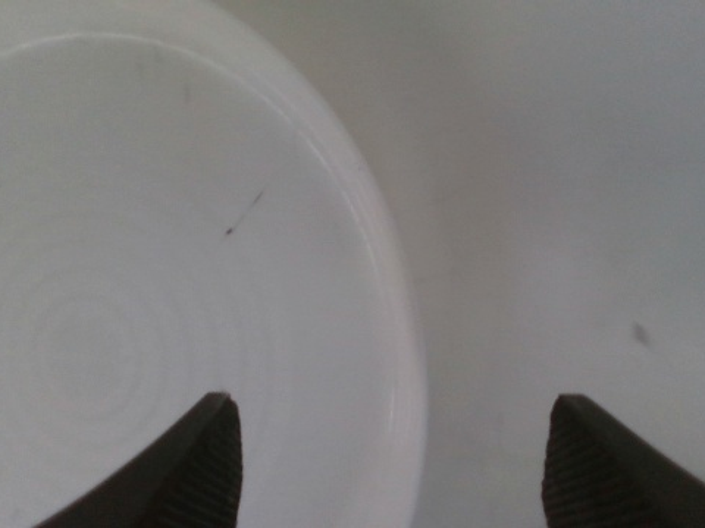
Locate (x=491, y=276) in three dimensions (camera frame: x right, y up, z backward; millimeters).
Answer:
(32, -3, -151)

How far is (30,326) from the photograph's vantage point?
7.04 inches

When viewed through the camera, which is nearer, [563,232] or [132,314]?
[563,232]

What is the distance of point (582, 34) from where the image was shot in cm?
14.4

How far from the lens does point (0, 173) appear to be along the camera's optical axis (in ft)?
0.584

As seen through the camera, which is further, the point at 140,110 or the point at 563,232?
the point at 140,110

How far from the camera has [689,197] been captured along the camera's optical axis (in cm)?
14.0

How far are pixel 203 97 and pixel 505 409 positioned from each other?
10.5 cm

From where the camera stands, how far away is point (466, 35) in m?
0.151

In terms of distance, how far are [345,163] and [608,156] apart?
5.9 centimetres

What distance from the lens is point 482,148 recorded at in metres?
0.150

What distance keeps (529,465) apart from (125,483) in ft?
0.316

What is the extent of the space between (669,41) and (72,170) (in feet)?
0.474

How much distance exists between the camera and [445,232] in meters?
0.153

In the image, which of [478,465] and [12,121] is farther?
[12,121]

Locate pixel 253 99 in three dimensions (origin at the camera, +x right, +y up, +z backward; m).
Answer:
(-0.024, 0.041, -0.163)

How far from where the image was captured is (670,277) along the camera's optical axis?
0.141 metres

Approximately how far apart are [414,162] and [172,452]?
0.293ft

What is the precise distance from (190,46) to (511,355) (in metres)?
0.108

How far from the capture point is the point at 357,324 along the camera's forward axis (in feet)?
0.520

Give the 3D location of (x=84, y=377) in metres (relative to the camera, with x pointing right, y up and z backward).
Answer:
(-0.071, -0.030, -0.176)
